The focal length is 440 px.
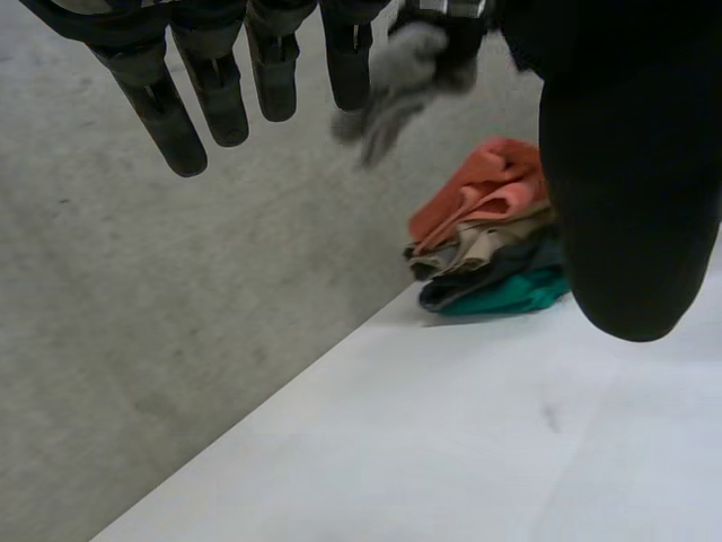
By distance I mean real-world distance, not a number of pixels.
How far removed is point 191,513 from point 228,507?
2.51 inches

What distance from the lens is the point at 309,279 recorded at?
33.36 inches

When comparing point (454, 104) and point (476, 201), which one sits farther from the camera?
point (454, 104)

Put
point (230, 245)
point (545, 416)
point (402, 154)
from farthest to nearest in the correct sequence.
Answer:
1. point (402, 154)
2. point (230, 245)
3. point (545, 416)

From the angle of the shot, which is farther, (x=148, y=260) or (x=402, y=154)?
(x=402, y=154)

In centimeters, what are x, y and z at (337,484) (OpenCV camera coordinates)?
(-2.4, 21.2, 44.5)

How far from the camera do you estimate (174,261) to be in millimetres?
703

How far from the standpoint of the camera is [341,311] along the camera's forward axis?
884 millimetres

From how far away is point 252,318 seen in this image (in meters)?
0.770

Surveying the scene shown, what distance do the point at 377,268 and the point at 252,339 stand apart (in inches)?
12.41

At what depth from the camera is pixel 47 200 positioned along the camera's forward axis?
0.611 metres

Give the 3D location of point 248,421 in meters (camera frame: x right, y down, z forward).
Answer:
(-0.183, 0.237, 0.712)

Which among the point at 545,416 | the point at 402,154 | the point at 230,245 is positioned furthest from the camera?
the point at 402,154

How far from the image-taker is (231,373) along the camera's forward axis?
29.06 inches

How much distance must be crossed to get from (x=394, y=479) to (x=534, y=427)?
137 mm

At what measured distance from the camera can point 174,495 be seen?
1.960 feet

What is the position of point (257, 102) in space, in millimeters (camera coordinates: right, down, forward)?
(-194, -320, 819)

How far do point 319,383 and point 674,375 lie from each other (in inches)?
19.21

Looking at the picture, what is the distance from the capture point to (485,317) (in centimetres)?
64.4

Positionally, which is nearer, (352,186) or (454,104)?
(352,186)

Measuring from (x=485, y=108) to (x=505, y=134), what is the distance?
10.3 cm

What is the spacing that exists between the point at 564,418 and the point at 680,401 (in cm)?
8.8

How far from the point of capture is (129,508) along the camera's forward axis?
62.7 centimetres
